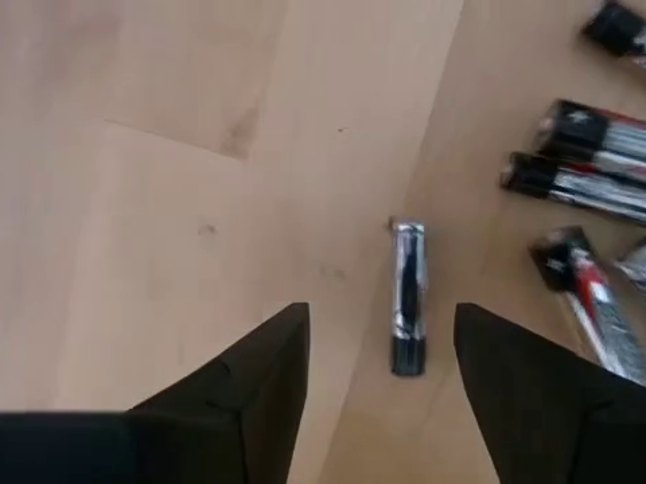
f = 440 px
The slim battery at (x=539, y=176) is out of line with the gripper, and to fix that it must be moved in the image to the left.
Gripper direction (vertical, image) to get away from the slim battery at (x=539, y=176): down.
